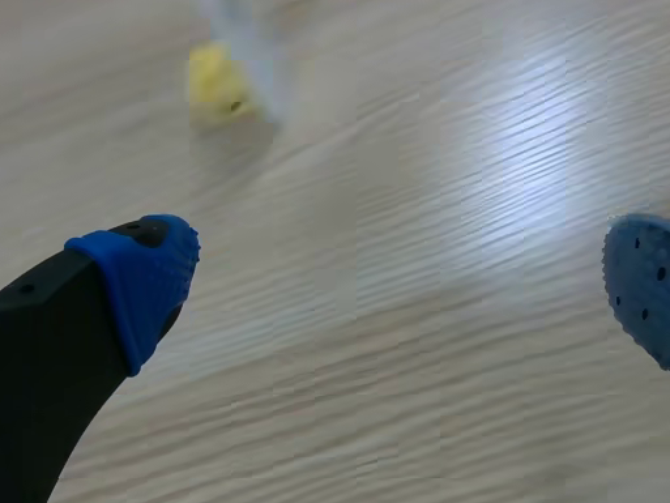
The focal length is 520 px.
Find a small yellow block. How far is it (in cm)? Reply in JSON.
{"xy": [221, 96], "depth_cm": 25.2}
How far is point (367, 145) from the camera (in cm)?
23.8
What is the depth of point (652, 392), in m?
0.173
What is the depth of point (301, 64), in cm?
26.8
